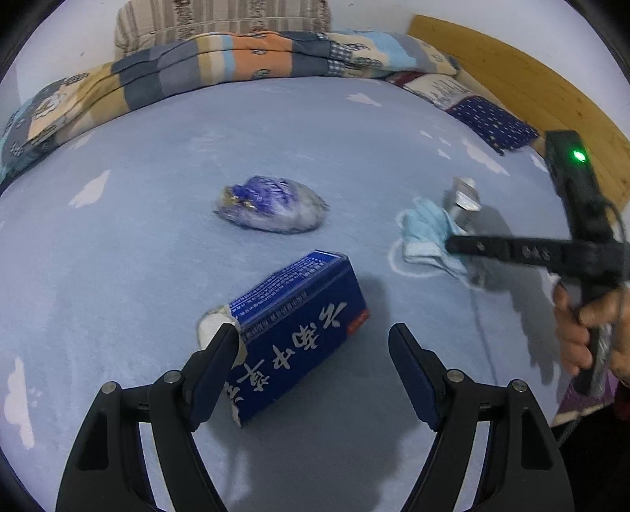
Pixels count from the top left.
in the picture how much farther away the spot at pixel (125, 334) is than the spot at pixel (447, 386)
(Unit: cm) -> My estimate is 6.8 centimetres.
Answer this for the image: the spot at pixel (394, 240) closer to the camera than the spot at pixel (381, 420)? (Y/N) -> N
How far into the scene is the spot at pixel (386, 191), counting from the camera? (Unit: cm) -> It's roughly 25.8 centimetres from the lens.
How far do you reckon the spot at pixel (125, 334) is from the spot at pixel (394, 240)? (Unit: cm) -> Straight line: 24.1 centimetres.
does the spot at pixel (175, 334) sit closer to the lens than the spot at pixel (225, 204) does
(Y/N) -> Y
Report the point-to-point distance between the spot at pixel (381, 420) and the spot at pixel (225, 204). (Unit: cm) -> Roughly 19.6 centimetres in a straight line.
